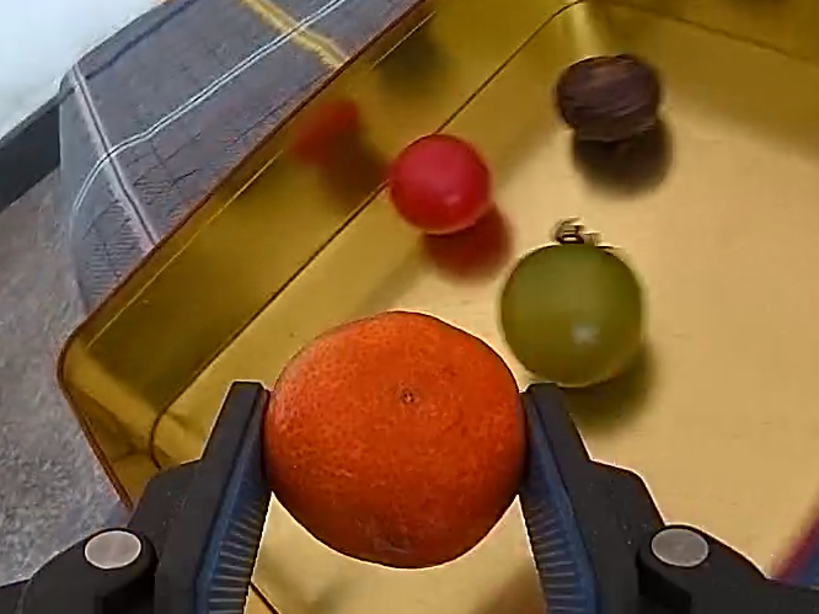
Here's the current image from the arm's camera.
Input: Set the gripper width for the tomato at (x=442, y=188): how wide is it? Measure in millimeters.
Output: 30 mm
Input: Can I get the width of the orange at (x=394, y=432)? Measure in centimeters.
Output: 3.8 cm
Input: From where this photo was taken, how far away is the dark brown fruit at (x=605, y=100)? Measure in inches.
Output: 8.7 in
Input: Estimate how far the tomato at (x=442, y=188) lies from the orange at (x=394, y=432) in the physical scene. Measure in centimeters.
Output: 12.7 cm
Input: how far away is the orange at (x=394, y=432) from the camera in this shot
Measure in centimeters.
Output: 10.0 cm
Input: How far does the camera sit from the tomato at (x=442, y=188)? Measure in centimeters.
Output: 22.0 cm
